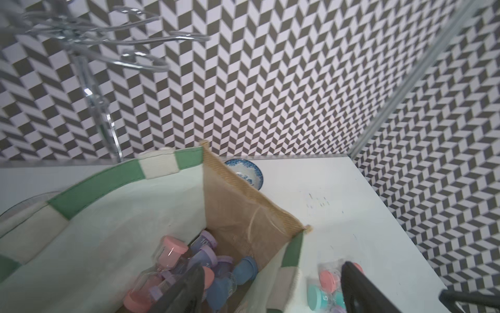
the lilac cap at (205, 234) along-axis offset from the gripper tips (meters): 0.20
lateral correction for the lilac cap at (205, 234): left
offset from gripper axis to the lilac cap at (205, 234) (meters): 0.12 left; 0.20 down
